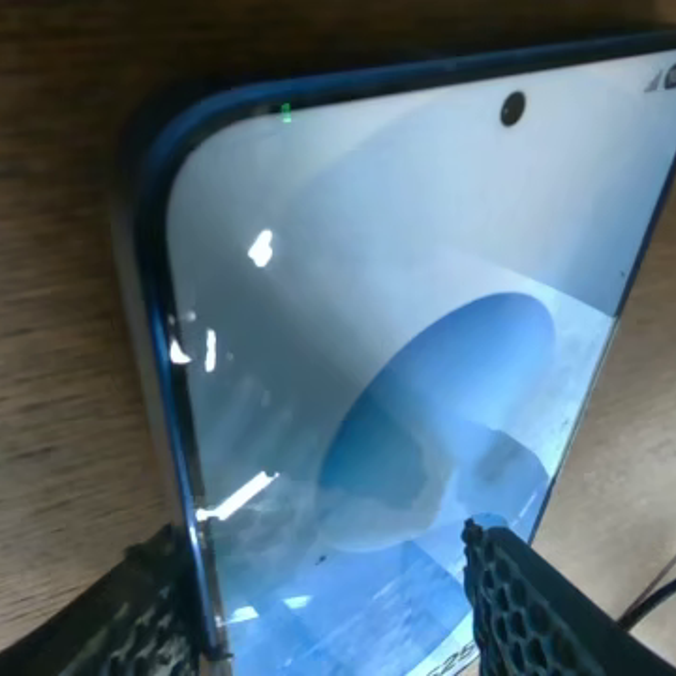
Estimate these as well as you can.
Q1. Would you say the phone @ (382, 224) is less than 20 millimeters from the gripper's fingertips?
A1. no

